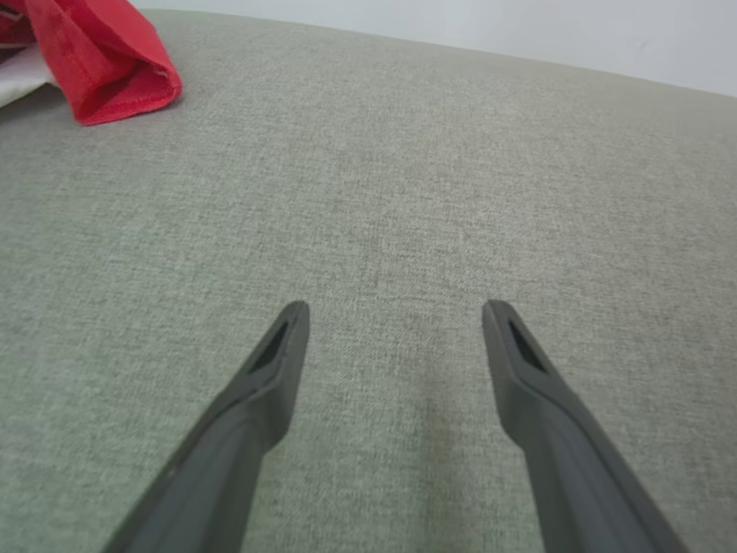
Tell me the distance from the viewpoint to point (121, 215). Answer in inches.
6.9 in
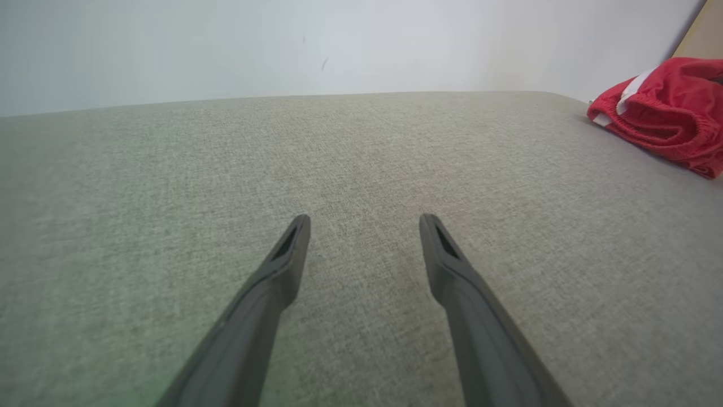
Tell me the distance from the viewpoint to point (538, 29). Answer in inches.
21.3 in
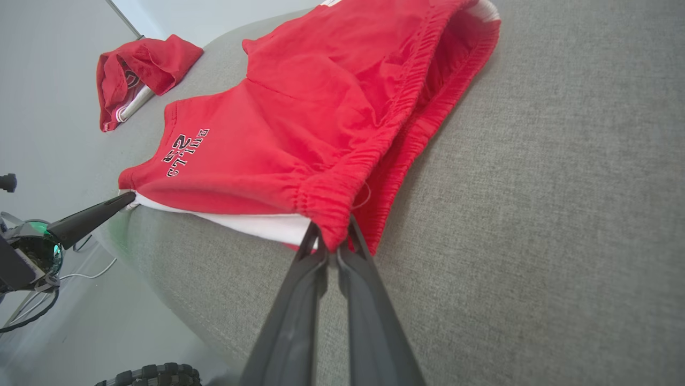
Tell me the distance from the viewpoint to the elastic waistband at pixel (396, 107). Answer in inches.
6.4 in
